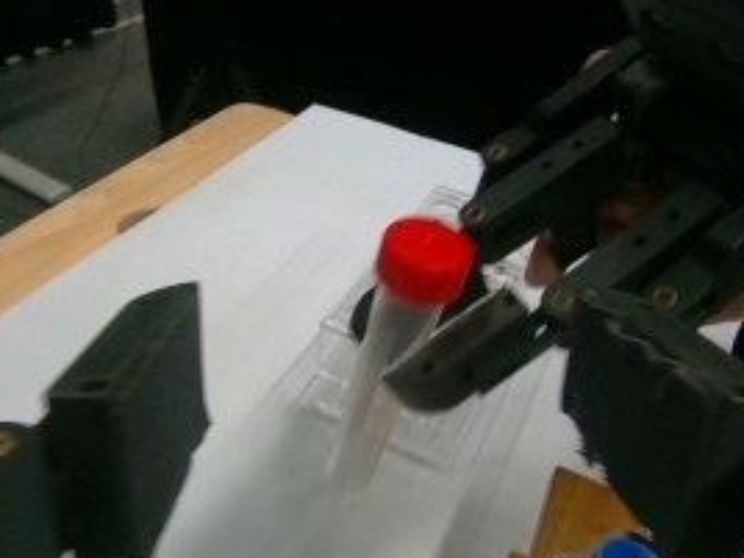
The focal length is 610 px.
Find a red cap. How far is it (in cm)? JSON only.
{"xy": [426, 251], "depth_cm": 13.4}
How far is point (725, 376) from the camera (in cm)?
6.8
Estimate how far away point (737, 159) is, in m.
0.144
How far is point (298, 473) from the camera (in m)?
0.320
